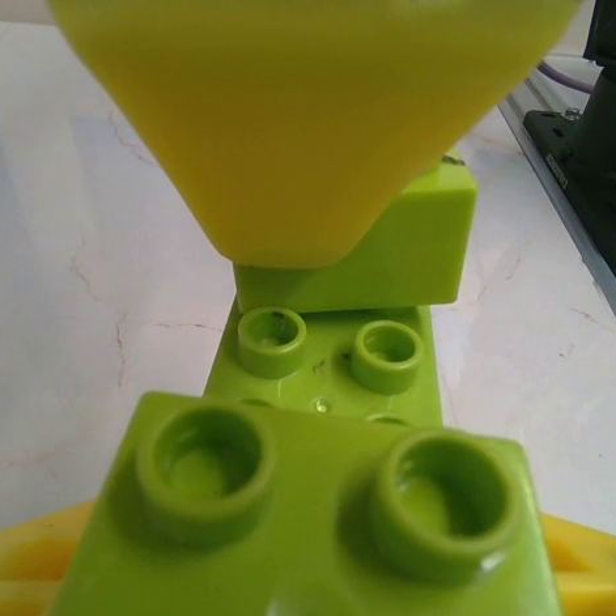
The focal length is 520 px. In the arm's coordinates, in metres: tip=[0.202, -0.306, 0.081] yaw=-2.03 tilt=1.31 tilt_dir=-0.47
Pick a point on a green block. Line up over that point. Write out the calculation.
Green block: at (390, 247)
Going straight down, the gripper lands at: (294, 504)
Offset right in the picture ≈ 0.012 m
Offset up in the picture ≈ 0.008 m
Picture right, in the arm's axes = (cos(yaw), sin(yaw)) = (cos(-2.03), sin(-2.03)) = (-0.443, -0.896)
Picture up, in the arm's axes = (-sin(yaw), cos(yaw)) = (0.896, -0.443)
Move = offset right × picture right + offset up × picture up = 0.012 × (-0.443, -0.896) + 0.008 × (0.896, -0.443) = (0.002, -0.014) m
New position = tip + move = (0.202, -0.306) + (0.002, -0.014) = (0.204, -0.320) m
Distance to move = √(0.002² + (-0.014)²) = 0.014 m
Lined up before the move (within 0.02 m)? 0.014 < 0.02, so yes
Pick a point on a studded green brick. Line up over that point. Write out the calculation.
Studded green brick: at (310, 523)
Going straight down, the gripper lands at: (294, 504)
Offset right in the picture ≈ 0.000 m
Offset up in the picture ≈ -0.025 m
Picture right, in the arm's axes = (cos(yaw), sin(yaw)) = (cos(-2.03), sin(-2.03)) = (-0.443, -0.896)
Picture up, in the arm's axes = (-sin(yaw), cos(yaw)) = (0.896, -0.443)
Move = offset right × picture right + offset up × picture up = 0.000 × (-0.443, -0.896) + (-0.025) × (0.896, -0.443) = (-0.022, 0.011) m
New position = tip + move = (0.202, -0.306) + (-0.022, 0.011) = (0.180, -0.295) m
Distance to move = √((-0.022)² + 0.011²) = 0.025 m
Lined up before the move (within 0.02 m)? 0.025 ≥ 0.02, so no
